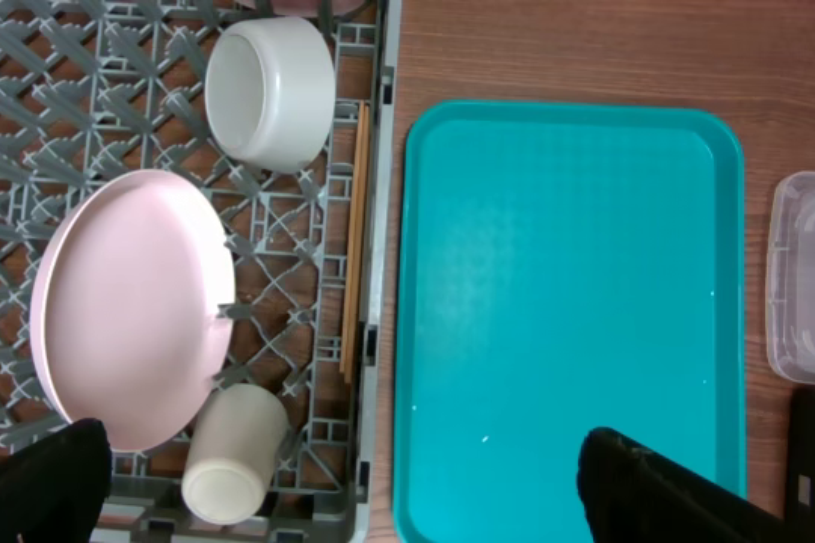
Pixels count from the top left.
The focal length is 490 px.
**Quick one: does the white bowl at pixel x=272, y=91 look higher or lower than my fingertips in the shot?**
higher

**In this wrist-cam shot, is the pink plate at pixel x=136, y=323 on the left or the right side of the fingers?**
left

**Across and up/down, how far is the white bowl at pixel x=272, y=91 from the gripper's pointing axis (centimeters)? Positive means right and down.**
-5.0, -3.8

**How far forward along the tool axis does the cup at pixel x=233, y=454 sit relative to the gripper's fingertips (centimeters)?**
17.4

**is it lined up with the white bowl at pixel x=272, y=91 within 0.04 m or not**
no

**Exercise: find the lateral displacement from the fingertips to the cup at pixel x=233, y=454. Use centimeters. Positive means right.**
-7.8

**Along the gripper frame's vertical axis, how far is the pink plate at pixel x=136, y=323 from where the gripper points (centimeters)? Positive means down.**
10.3

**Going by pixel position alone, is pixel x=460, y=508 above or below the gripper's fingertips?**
below

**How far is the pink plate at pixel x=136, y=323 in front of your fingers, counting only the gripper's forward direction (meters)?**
0.209

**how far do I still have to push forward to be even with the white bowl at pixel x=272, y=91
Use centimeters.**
27.5

